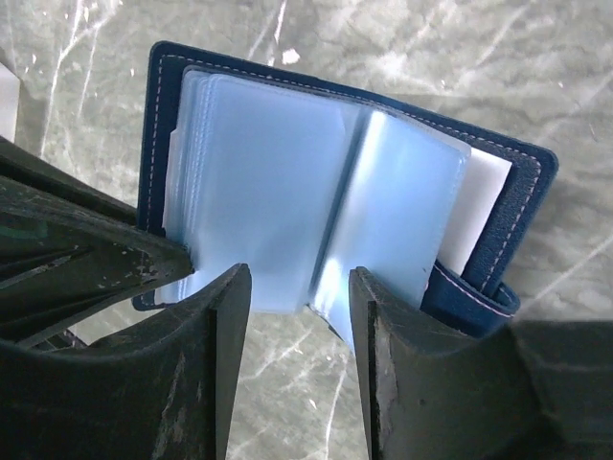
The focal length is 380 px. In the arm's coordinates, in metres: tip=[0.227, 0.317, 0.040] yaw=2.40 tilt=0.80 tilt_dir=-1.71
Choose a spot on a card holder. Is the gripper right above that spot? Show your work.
Card holder: at (475, 299)
Where the gripper would land: (309, 267)
Gap right in the picture ≈ 0.063 m
Gap up in the picture ≈ 0.002 m
Picture right, in the arm's axes = (cos(yaw), sin(yaw)) = (cos(2.40), sin(2.40)) = (-0.737, 0.675)
Picture up, in the arm's axes = (-sin(yaw), cos(yaw)) = (-0.675, -0.737)
Move = gap right × picture right + gap up × picture up = 0.063 × (-0.737, 0.675) + 0.002 × (-0.675, -0.737) = (-0.048, 0.041) m
Goal = tip + move = (0.227, 0.317) + (-0.048, 0.041) = (0.179, 0.358) m
Length of the move = √((-0.048)² + 0.041²) = 0.063 m
Lined up (within 0.02 m)? 0.063 ≥ 0.02, so no
